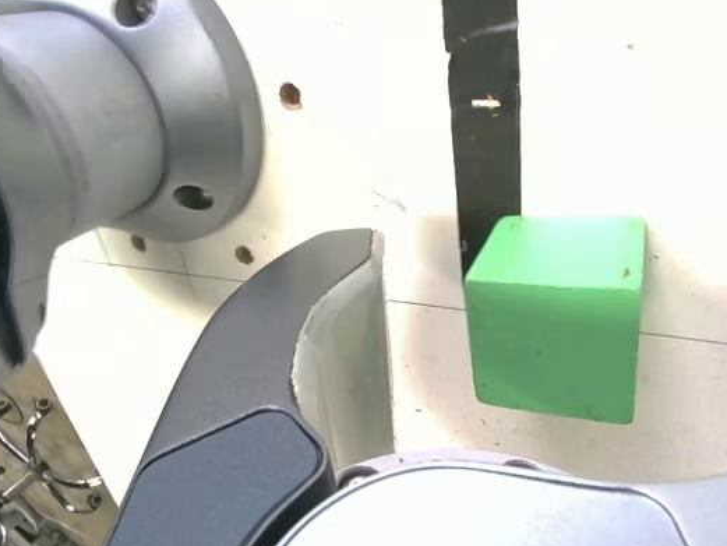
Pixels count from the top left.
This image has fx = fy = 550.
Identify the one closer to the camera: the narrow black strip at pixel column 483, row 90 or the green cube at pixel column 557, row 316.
The green cube
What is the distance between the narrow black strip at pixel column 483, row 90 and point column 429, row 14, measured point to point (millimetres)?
About 24 mm
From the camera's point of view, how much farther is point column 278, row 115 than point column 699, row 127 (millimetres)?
About 50 mm
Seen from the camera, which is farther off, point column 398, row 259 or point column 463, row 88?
Point column 398, row 259
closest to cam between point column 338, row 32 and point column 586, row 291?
Point column 586, row 291
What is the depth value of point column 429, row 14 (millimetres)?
About 144 mm
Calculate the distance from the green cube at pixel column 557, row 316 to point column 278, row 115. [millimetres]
About 110 mm
